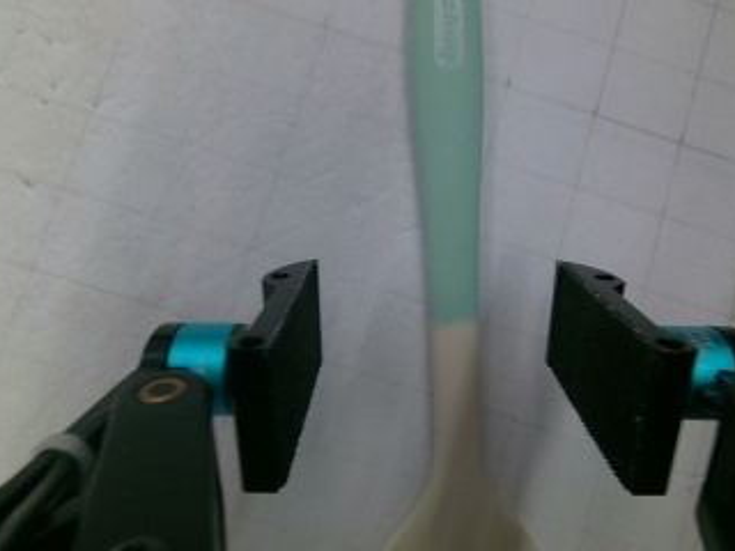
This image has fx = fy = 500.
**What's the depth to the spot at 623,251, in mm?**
122

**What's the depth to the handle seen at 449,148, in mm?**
123

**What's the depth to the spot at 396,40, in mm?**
126

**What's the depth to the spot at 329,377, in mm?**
119

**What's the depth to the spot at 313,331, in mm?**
98

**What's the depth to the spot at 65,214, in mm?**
121

